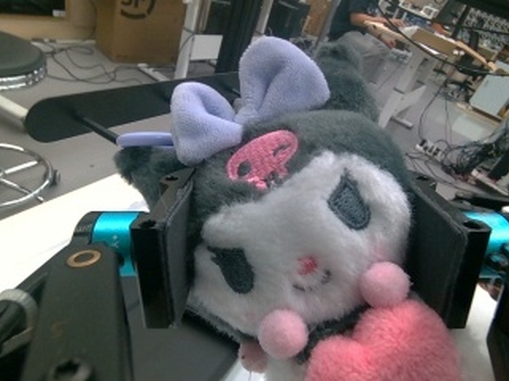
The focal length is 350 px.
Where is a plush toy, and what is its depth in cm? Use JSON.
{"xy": [301, 218], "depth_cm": 8.1}
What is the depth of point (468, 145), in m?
3.017
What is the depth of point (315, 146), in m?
0.088
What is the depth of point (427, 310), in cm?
7.7
